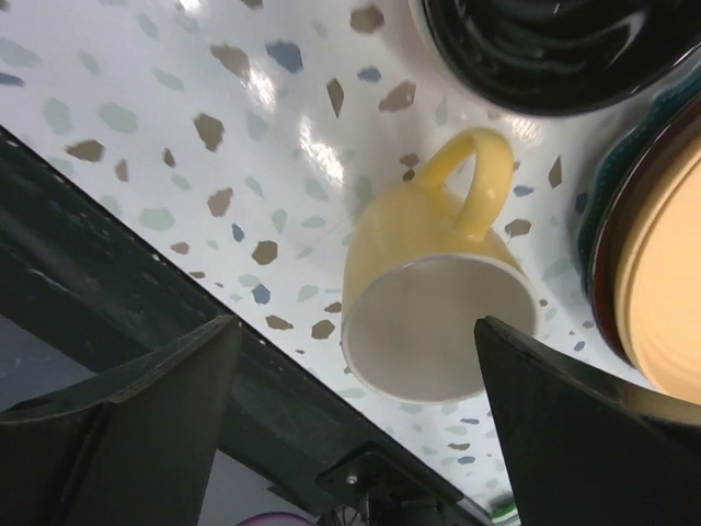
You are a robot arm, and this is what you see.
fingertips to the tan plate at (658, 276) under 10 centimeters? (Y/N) N
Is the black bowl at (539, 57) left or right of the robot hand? right
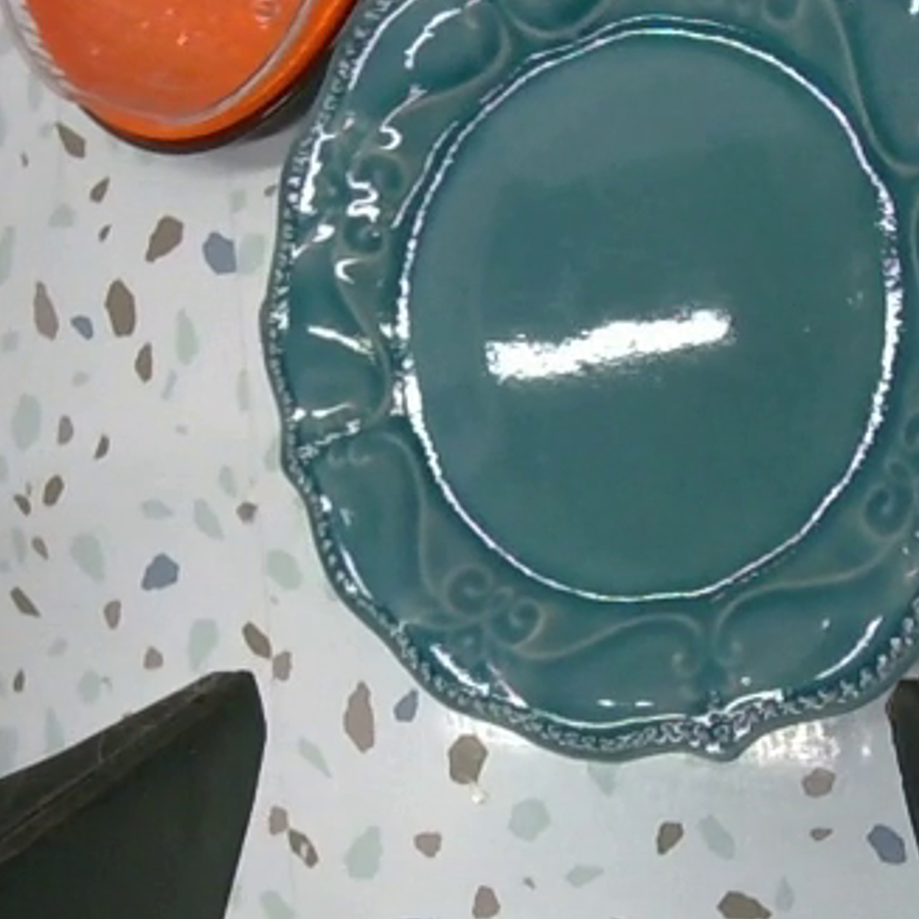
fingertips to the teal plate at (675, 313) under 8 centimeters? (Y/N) N
